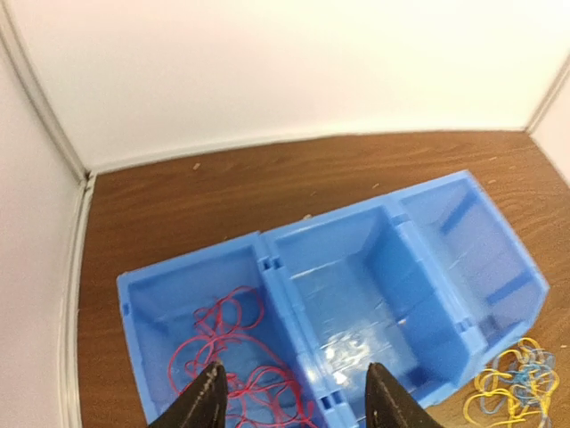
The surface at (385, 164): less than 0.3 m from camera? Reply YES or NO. NO
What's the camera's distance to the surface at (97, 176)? The distance between the camera and the surface at (97, 176) comes out to 0.480 m.
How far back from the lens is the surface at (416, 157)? The surface at (416, 157) sits 0.549 m from the camera.
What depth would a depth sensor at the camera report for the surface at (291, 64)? Judging by eye, the surface at (291, 64) is 0.450 m from the camera.
